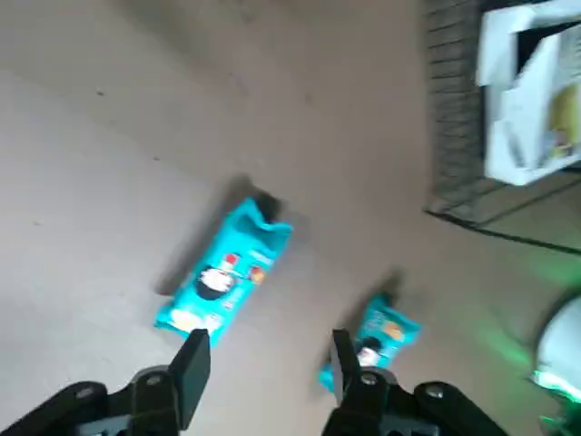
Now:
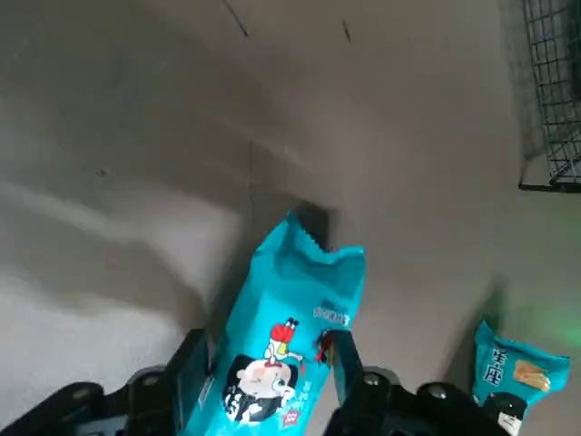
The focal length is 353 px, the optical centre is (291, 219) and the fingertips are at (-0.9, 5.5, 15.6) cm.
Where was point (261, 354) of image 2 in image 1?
[217, 266]
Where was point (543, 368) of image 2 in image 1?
[402, 328]
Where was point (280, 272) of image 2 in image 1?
[237, 227]
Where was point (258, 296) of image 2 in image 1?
[222, 237]
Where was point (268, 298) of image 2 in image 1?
[227, 239]
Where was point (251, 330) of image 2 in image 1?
[215, 253]
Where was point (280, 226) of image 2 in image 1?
[240, 204]
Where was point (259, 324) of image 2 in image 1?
[220, 251]
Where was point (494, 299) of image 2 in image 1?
[393, 282]
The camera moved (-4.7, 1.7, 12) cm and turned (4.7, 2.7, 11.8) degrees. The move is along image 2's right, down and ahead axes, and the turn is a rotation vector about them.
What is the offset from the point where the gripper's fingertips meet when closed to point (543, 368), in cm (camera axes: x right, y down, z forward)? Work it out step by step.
Same point in image 1: (402, 328)
Lens distortion: small
Without the rotation = (402, 328) rotated by (-4.7, -2.7, -11.8) degrees = (410, 335)
Parallax in x = 410 - 543 = -133 px
Pixels from centre = 410 - 291 = 119 px
Depth = (focal length * move right - pixels from centre * move ahead) / parallax = (353 * (-4.7) - 119 * 12) / (-133) = (-1659.1 - 1428) / (-133) = -3087.1 / (-133) = 23.2 cm
Right of the camera: about 16.7 cm
Down from the camera: about 9.9 cm
Offset = (right, down, depth) - fingertips = (16.7, 9.9, 23.2) - (-0.9, 5.5, 15.6) = (17.6, 4.4, 7.6) cm
Would the fingertips close on that exact spot? no
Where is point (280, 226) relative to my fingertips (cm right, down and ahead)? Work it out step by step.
Same point in image 1: (240, 204)
Lens distortion: small
Without the rotation = (240, 204) rotated by (-4.7, -2.7, -11.8) degrees = (224, 245)
Parallax in x = 224 - 280 = -56 px
Pixels from centre = 224 - 291 = -67 px
Depth = (focal length * move right - pixels from centre * move ahead) / parallax = (353 * (-4.7) - (-67) * 12) / (-56) = (-1659.1 - (-804)) / (-56) = -855.1 / (-56) = 15.3 cm
Right of the camera = (x - centre x) * depth / focal length = (280 - 291) * 15.3 / 353 = -0.5 cm
Down from the camera = (y - centre y) * depth / focal length = (226 - 219) * 15.3 / 353 = 0.3 cm
Offset = (right, down, depth) - fingertips = (-0.5, 0.3, 15.3) - (-0.9, 5.5, 15.6) = (0.4, -5.2, -0.3) cm
Would the fingertips close on that exact spot? no
